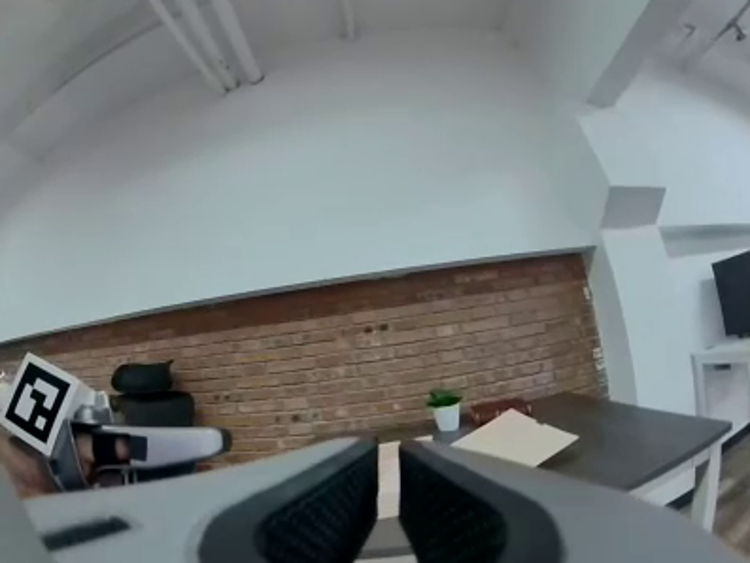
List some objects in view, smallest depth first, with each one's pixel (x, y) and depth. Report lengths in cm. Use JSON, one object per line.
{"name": "beige cardboard sheet", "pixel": [512, 435], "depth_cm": 73.1}
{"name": "green potted plant", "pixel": [444, 403], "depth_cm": 104.8}
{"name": "black office chair", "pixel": [146, 395], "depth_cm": 106.3}

